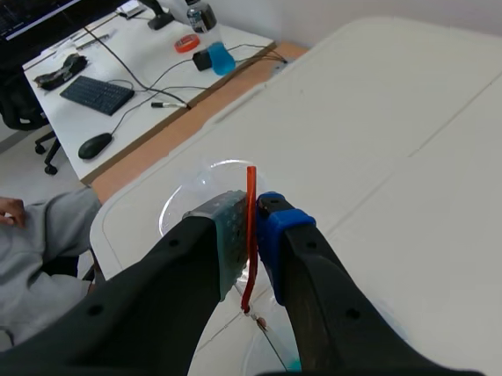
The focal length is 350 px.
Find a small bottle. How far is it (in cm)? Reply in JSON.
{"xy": [202, 18], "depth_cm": 90.8}
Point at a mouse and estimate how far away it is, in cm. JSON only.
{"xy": [94, 146], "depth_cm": 95.8}
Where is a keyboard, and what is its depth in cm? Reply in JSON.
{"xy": [106, 97], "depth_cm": 115.2}
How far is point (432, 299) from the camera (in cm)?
26.4
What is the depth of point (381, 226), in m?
0.316
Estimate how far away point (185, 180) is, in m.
0.436
